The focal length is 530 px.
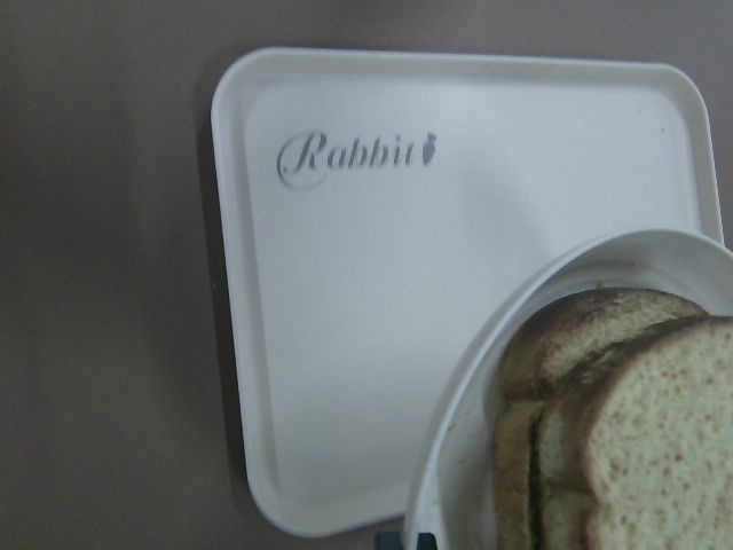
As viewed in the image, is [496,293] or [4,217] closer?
[4,217]

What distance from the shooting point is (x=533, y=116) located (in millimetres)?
309

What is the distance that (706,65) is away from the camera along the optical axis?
1.174ft

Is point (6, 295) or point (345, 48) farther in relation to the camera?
point (345, 48)

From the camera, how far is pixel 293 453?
0.25 metres

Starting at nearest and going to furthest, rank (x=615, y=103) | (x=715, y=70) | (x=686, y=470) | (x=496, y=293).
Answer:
(x=686, y=470), (x=496, y=293), (x=615, y=103), (x=715, y=70)

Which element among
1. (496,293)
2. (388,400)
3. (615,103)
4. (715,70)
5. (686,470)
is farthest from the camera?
(715,70)

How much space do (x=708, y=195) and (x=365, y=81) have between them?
241 millimetres

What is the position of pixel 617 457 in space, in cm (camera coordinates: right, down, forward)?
(7.1, 5.1, 15.1)

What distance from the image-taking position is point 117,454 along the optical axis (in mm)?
231

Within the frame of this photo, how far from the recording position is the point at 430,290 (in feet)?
0.92

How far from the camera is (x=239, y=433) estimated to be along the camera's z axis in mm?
248

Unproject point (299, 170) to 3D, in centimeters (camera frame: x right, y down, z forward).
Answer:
(-3.3, -5.3, 26.2)

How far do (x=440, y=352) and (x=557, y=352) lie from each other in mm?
116

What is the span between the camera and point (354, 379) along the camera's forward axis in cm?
26.5

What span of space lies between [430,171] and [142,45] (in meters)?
0.15

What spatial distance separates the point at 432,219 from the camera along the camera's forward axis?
0.932 ft

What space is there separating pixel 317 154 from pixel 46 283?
135 mm

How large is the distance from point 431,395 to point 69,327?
17.3 cm

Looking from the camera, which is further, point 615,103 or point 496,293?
point 615,103

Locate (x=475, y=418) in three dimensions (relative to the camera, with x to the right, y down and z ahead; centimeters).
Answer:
(3.6, 4.7, 17.7)

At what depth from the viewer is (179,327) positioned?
0.24m

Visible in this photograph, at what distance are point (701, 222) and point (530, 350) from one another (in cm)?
24.5
